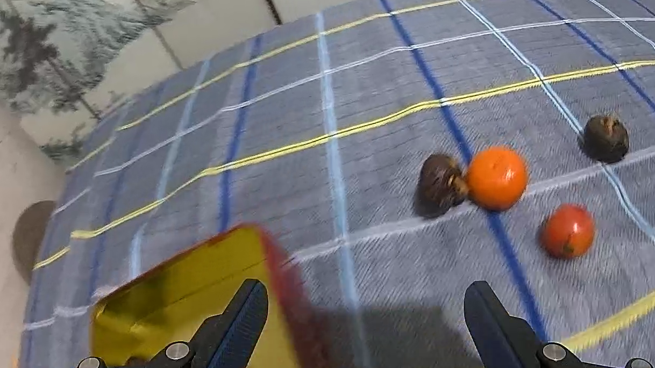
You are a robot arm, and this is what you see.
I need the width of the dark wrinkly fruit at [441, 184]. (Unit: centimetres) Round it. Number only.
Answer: 3
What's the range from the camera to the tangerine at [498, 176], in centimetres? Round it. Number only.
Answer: 19
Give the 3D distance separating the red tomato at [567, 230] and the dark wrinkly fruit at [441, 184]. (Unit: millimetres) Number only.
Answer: 81
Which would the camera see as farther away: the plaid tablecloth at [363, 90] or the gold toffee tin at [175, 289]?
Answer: plaid tablecloth
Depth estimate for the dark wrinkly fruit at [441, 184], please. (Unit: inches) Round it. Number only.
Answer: 8
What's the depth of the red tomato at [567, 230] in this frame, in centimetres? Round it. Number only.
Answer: 16
